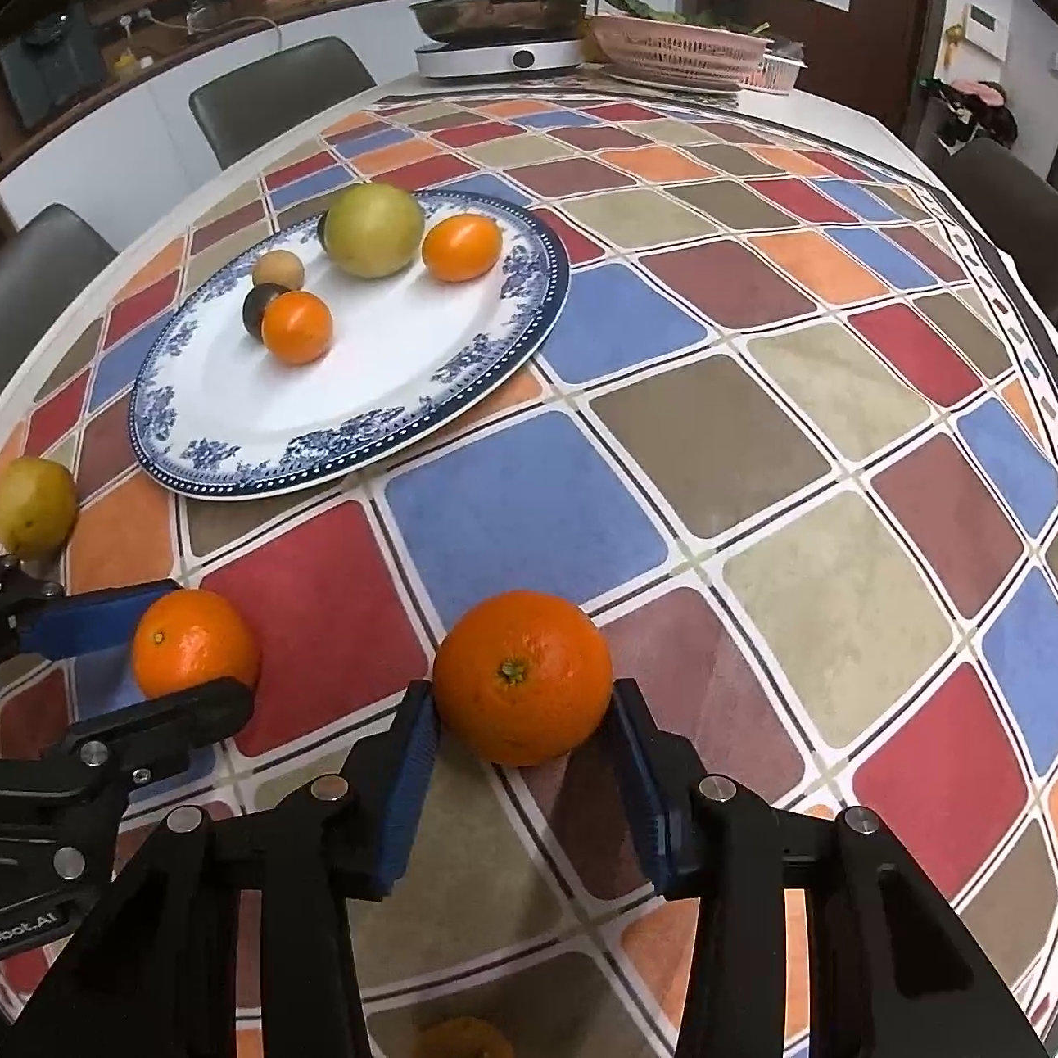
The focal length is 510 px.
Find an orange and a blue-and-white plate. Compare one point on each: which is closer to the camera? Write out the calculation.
Orange: pixel (521, 671), depth ~ 9.9 cm
Blue-and-white plate: pixel (225, 420), depth ~ 17.8 cm
Comparison: 9.9 < 17.8
Answer: orange
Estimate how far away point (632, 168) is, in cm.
26.7
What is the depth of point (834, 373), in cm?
17.3
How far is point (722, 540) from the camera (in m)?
0.14
